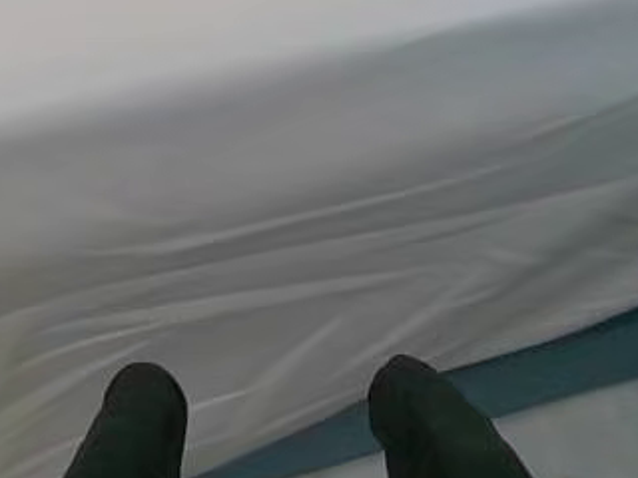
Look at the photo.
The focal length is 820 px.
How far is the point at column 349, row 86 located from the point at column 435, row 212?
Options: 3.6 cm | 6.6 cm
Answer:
6.6 cm
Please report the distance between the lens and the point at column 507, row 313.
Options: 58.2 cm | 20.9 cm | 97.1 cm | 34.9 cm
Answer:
34.9 cm
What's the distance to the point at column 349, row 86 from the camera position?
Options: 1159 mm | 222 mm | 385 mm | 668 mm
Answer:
222 mm
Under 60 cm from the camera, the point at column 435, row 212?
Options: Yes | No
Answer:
Yes
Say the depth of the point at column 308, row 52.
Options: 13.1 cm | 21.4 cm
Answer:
21.4 cm
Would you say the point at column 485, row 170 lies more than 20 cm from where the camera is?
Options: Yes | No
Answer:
Yes
